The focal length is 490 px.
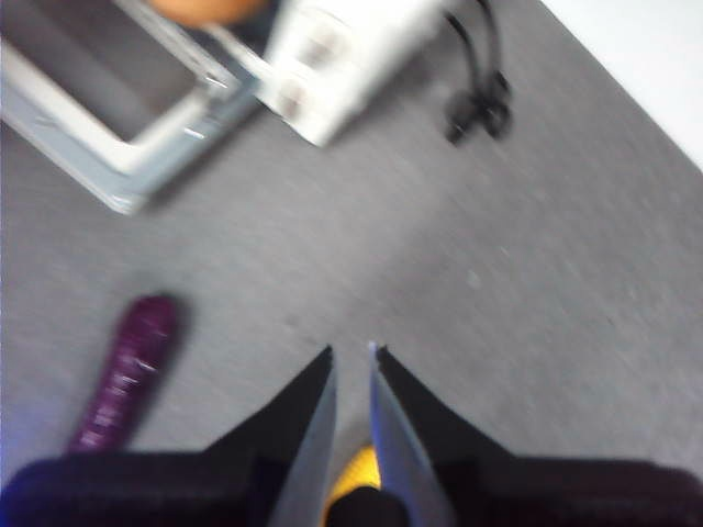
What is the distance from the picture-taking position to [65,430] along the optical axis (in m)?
0.35

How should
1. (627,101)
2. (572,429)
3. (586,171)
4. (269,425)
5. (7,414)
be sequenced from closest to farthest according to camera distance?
(269,425) → (7,414) → (572,429) → (586,171) → (627,101)

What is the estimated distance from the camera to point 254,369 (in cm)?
41.0

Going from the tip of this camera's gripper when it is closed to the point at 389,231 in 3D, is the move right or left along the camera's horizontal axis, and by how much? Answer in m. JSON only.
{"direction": "right", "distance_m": 0.028}

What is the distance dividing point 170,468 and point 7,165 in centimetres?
41.4

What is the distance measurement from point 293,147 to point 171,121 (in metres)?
0.11

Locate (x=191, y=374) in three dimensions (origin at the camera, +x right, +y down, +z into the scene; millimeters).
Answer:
(-133, 89, 391)

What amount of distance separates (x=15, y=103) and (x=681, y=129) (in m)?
0.71

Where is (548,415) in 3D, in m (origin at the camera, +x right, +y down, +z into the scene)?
(0.192, 0.157, 0.506)

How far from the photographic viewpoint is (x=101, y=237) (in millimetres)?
388

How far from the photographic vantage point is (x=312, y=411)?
92 mm

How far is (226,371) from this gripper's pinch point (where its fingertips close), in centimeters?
29.6

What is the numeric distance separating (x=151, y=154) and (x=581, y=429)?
485 millimetres

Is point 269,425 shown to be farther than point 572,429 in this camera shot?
No

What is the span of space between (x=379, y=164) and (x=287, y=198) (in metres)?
0.10

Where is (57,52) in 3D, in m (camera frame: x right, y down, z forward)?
(-0.246, -0.171, 0.403)

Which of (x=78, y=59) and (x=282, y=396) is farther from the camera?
(x=78, y=59)

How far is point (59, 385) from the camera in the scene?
0.36 metres

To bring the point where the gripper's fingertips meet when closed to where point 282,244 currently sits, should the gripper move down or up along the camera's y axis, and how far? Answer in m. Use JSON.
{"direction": "up", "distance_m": 0.042}

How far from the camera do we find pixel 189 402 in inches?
15.24

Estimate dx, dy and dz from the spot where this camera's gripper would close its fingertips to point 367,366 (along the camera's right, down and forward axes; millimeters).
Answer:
(7, 68, 313)

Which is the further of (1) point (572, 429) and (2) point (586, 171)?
(2) point (586, 171)

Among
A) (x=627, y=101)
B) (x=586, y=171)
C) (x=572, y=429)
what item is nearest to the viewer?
(x=572, y=429)

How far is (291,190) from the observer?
0.45 m

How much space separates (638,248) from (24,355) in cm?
62.7

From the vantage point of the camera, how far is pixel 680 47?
556 mm

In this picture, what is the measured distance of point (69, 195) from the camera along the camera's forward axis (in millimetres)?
386
